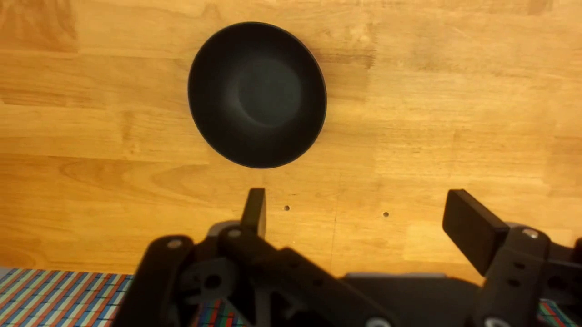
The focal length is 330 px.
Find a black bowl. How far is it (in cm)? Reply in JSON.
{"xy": [257, 98], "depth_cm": 47.1}
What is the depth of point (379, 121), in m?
0.483
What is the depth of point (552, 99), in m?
0.467
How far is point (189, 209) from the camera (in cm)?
54.7
